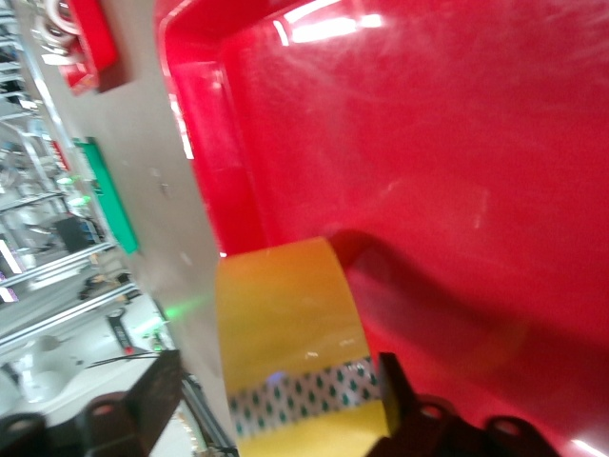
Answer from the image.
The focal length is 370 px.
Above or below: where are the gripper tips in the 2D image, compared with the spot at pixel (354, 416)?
above
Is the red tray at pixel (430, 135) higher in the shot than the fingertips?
yes
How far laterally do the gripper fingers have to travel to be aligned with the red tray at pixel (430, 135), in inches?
right 2.0
